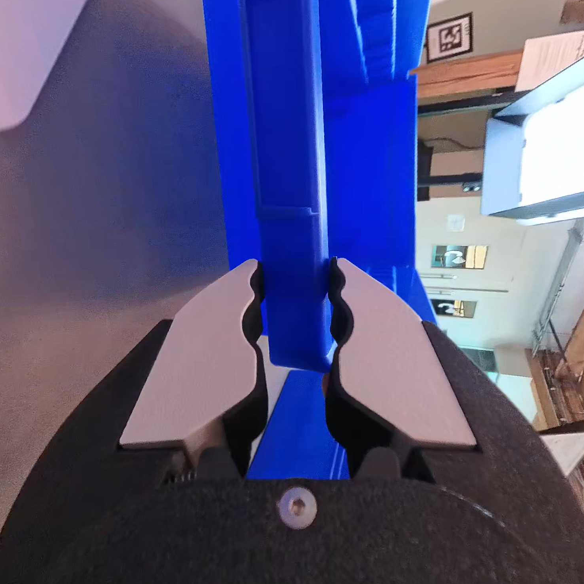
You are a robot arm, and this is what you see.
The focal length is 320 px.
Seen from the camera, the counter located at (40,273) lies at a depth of 13.3cm.
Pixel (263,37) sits 10.1cm from the camera.
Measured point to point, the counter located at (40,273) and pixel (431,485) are 15.4cm apart.
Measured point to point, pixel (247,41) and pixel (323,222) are 6.4cm apart.
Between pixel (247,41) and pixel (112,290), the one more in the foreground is pixel (247,41).
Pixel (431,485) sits 5.4cm from the camera.
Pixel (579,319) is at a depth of 463.5cm.
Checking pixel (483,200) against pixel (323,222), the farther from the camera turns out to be pixel (483,200).
